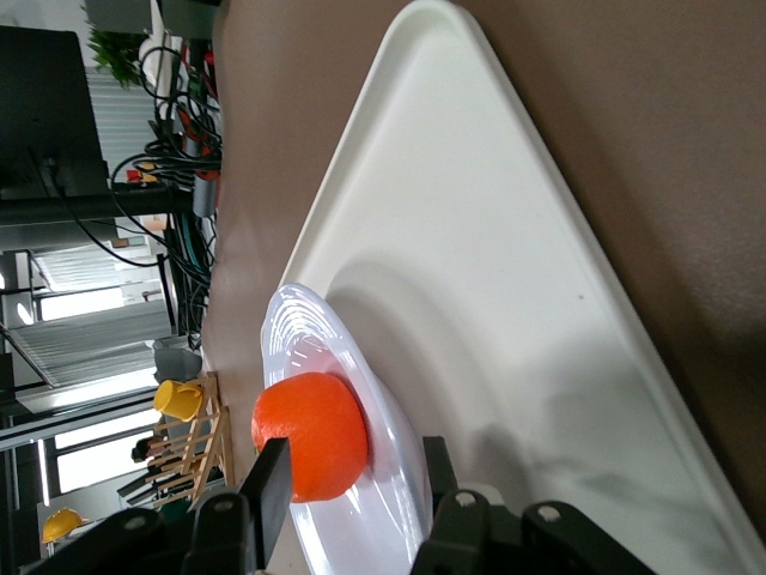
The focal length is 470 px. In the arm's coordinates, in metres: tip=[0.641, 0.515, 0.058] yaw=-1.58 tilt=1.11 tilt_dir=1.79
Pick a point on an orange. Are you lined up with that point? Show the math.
Orange: pixel (312, 410)
Going straight down, the gripper lands at: (398, 443)
Offset right in the picture ≈ -0.051 m
Offset up in the picture ≈ -0.010 m, after correcting for the viewing angle (in raw pixels, the point is above the landing spot)
Picture right, in the arm's axes = (cos(yaw), sin(yaw)) = (cos(-1.58), sin(-1.58)) = (-0.009, -1.000)
Picture up, in the arm's axes = (-sin(yaw), cos(yaw)) = (1.000, -0.009)
Move = offset right · picture right + offset up · picture up = -0.051 · (-0.009, -1.000) + (-0.010) · (1.000, -0.009) = (-0.010, 0.051) m
Target = tip + move = (0.641, 0.515) + (-0.010, 0.051) = (0.631, 0.566) m
Distance to move = √((-0.010)² + 0.051²) = 0.052 m
Lined up (within 0.02 m)? 0.052 ≥ 0.02, so no
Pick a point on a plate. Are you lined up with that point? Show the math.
Plate: pixel (371, 530)
Going straight down, the gripper lands at: (398, 443)
Offset right in the picture ≈ -0.053 m
Offset up in the picture ≈ -0.097 m
Picture right, in the arm's axes = (cos(yaw), sin(yaw)) = (cos(-1.58), sin(-1.58)) = (-0.009, -1.000)
Picture up, in the arm's axes = (-sin(yaw), cos(yaw)) = (1.000, -0.009)
Move = offset right · picture right + offset up · picture up = -0.053 · (-0.009, -1.000) + (-0.097) · (1.000, -0.009) = (-0.097, 0.054) m
Target = tip + move = (0.641, 0.515) + (-0.097, 0.054) = (0.544, 0.569) m
Distance to move = √((-0.097)² + 0.054²) = 0.111 m
Lined up (within 0.02 m)? 0.111 ≥ 0.02, so no
